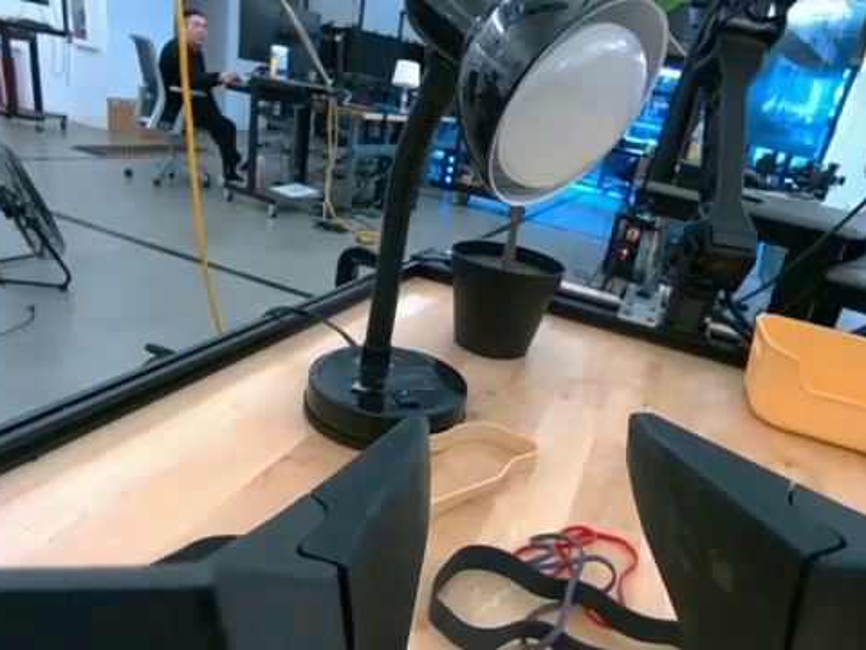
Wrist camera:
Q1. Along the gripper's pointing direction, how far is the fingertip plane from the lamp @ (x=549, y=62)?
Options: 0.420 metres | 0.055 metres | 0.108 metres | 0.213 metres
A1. 0.213 metres

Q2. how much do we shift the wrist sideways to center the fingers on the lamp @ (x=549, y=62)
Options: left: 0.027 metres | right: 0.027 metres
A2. right: 0.027 metres

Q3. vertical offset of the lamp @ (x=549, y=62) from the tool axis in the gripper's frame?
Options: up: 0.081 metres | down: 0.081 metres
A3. up: 0.081 metres

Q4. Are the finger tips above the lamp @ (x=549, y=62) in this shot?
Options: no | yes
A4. no

